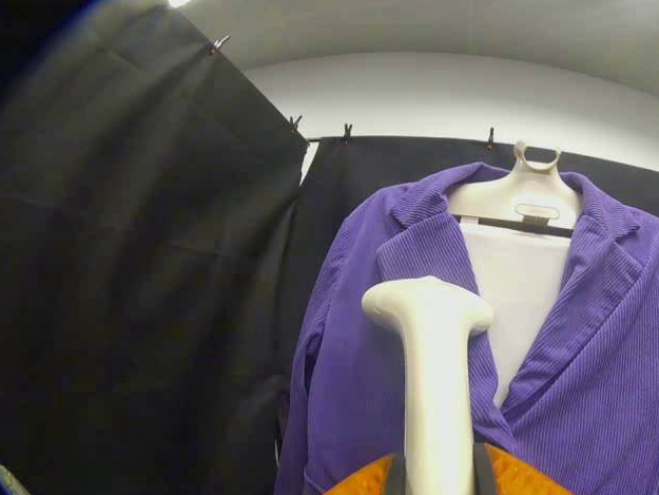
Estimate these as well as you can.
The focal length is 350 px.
The actual distance between the purple jacket at pixel (602, 363) and the garment steamer at pixel (433, 394) is close to 22.1 cm.
The vector from point (322, 355) to point (657, 408) has a length of 33.8 cm.
The estimated depth of the purple jacket at pixel (602, 363) from the camera is 21.6 cm.
